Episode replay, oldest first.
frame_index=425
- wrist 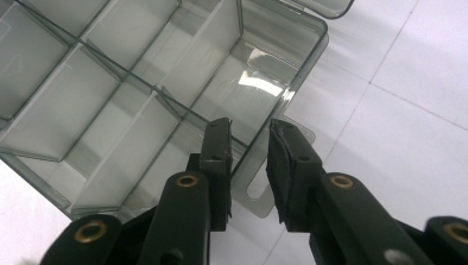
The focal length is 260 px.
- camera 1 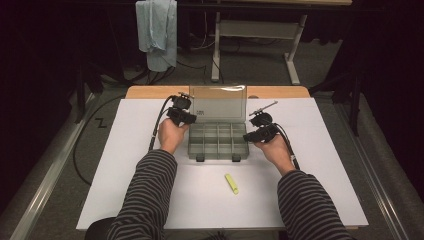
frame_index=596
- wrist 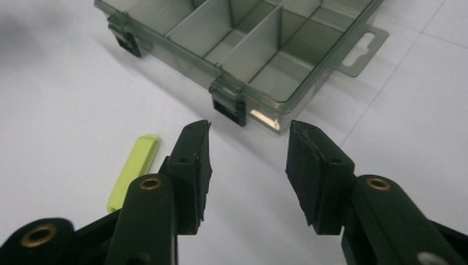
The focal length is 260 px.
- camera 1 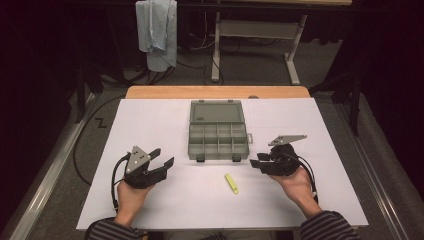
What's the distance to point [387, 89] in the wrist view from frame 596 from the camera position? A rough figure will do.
~0.18 meters

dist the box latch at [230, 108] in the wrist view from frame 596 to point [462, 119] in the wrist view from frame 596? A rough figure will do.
~0.14 meters

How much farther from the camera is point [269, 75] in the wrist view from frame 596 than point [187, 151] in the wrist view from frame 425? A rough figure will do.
0.05 meters

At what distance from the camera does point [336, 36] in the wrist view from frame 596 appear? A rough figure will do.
~0.16 meters

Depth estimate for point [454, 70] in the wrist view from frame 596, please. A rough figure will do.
~0.18 meters

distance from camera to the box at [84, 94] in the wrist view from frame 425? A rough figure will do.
~0.14 meters

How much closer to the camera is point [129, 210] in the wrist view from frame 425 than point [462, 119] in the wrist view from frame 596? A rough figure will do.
0.02 meters

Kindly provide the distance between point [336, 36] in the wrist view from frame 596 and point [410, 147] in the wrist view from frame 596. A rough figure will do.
~0.08 meters

